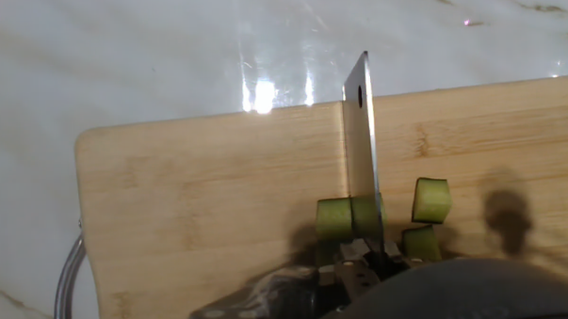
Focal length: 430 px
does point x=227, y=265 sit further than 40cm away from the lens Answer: No
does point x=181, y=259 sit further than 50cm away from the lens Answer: No
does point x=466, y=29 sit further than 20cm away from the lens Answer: Yes
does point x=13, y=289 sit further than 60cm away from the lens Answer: No
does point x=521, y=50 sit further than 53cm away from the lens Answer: No
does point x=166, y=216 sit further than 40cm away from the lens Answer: No
